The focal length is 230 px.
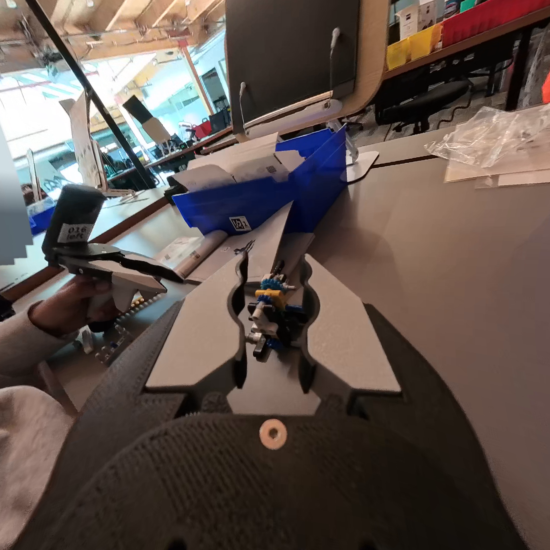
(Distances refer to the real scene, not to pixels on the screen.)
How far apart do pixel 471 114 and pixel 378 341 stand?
3.579m

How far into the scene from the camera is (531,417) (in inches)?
4.98

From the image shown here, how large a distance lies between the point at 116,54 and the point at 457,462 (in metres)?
7.714

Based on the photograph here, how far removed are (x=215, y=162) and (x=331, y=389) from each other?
0.374 meters

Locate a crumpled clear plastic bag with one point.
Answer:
[488,139]

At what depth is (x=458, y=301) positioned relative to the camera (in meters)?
0.193

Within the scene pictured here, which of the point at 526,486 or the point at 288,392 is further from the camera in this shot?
the point at 288,392

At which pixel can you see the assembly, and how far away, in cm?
(272, 312), 18.7 cm

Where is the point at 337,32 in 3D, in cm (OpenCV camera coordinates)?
(9.0, -35.1, 33.3)

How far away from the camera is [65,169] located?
4674 mm

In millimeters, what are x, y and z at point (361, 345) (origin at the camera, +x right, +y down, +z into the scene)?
(28, 23, 75)

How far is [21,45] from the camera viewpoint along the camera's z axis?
3.957m

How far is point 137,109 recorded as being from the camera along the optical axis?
2433mm

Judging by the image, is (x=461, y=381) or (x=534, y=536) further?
(x=461, y=381)

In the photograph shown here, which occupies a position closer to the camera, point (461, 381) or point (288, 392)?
point (461, 381)

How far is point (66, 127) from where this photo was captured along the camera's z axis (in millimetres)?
4706

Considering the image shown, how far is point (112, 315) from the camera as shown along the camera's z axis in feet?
1.120

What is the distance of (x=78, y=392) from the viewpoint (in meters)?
0.268

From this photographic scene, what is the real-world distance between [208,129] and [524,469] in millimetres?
5073
